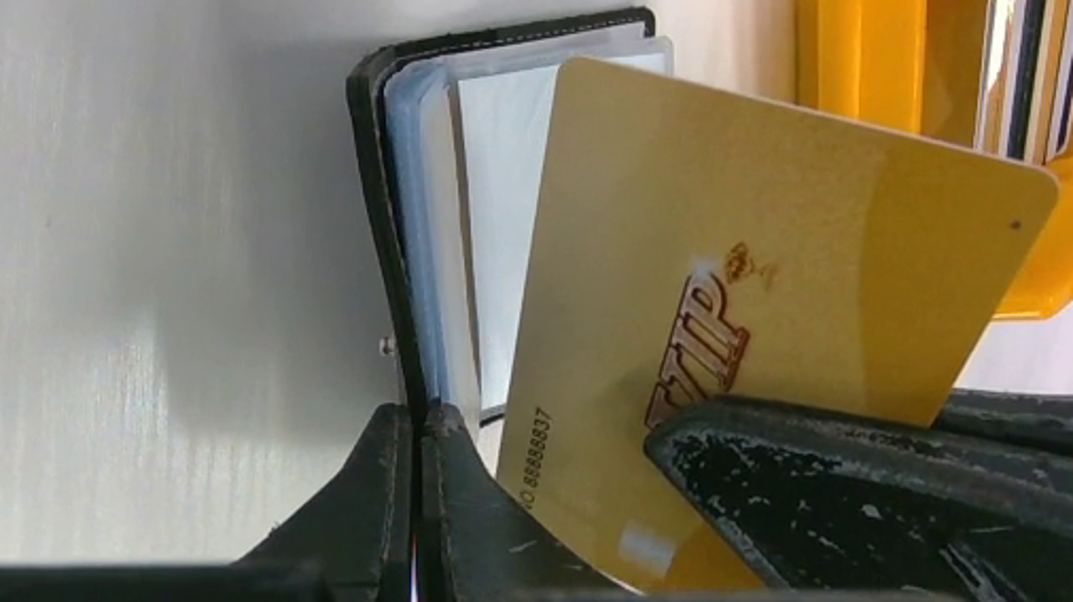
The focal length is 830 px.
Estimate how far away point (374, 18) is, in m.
0.180
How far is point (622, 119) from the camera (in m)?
0.116
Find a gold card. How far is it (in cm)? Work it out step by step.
Position in the image: (747, 244)
Opposite edges: (523, 302), (942, 400)
Apparent size = sqrt((942 - 523)^2 + (400 - 302)^2) = 430 px
Physical size: about 6.0 cm
Distance from the camera = focal length * physical size / apparent size = 830 * 6.0 / 430 = 11.6 cm
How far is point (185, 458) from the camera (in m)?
0.181
